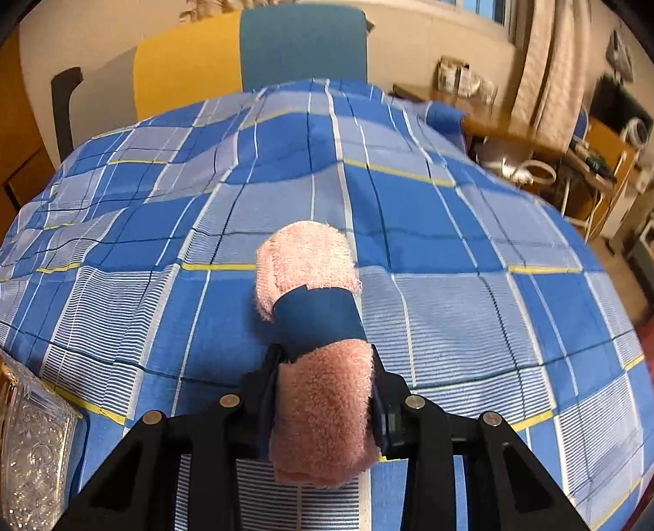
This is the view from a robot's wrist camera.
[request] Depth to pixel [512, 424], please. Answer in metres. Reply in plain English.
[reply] From where the picture was taken, pixel [512, 424] is about 0.136 m away.
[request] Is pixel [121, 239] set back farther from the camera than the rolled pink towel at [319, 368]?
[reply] Yes
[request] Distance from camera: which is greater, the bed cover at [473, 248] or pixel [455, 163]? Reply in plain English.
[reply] Of the bed cover at [473, 248] and pixel [455, 163], the camera is farther from pixel [455, 163].
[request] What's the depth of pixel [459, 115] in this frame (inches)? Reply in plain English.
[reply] Measured from the camera, pixel [459, 115] is 21.9 in away.
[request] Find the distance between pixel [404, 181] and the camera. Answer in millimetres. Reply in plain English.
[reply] Measured from the camera, pixel [404, 181] is 318 mm away.
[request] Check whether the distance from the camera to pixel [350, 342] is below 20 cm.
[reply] Yes
